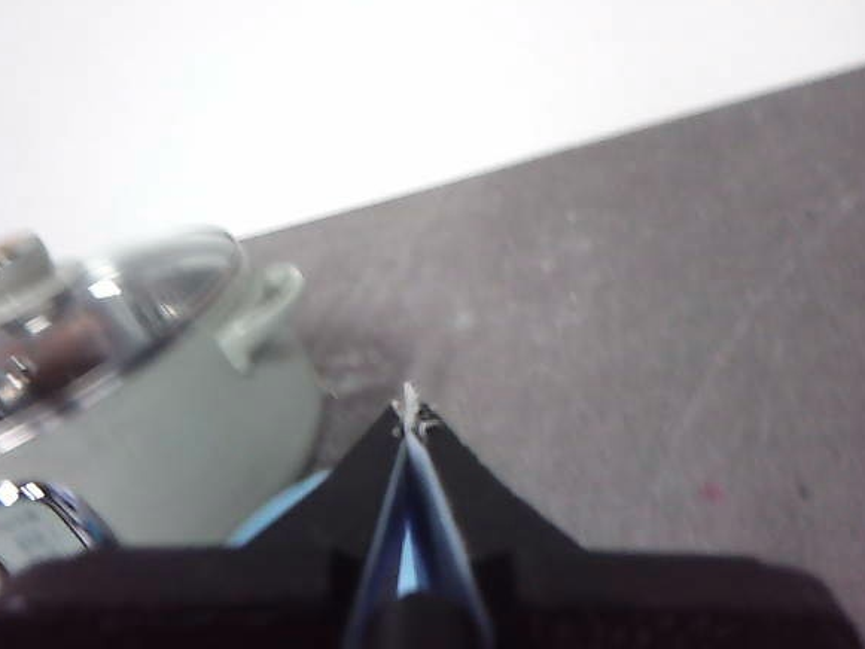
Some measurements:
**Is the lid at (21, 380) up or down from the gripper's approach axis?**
Down.

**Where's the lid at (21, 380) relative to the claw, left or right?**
Left.

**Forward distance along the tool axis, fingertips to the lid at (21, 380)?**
28.1 cm.

